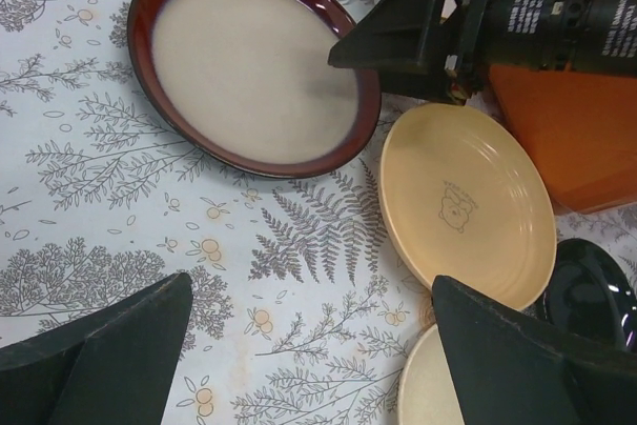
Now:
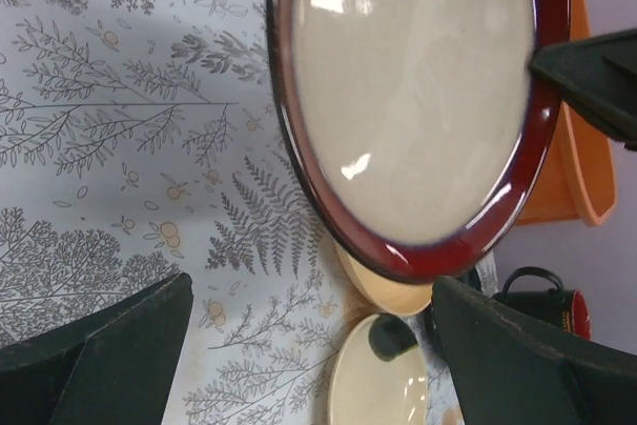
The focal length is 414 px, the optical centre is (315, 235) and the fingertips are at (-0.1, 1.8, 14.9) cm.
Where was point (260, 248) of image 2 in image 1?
[307, 257]
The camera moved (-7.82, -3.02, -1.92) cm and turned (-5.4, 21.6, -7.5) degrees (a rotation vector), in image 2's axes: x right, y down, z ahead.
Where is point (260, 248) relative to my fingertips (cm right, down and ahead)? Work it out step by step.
Same point in image 1: (307, 257)
Lens distortion: small
Without the rotation = (307, 257) rotated by (5.4, -21.6, 7.5) degrees = (142, 206)
Parallax in x = 142 − 260 = -118 px
Pixels from centre = 142 − 315 = -173 px
Depth = (focal length × move right − pixels from centre × move ahead) / parallax = (414 × (-7.82) − (-173) × (-1.92)) / (-118) = (-3237.48 − 332.16) / (-118) = -3569.64 / (-118) = 30.3 cm
Right of the camera = (x − centre x) × depth / focal length = (260 − 315) × 30.3 / 414 = -4.0 cm
Down from the camera = (y − centre y) × depth / focal length = (248 − 235) × 30.3 / 414 = 1.0 cm
From the fingertips = (right, down, depth) − fingertips = (-4.0, 1.0, 30.3) − (-0.1, 1.8, 14.9) = (-3.9, -0.8, 15.4) cm
Would the fingertips close on that exact spot? no
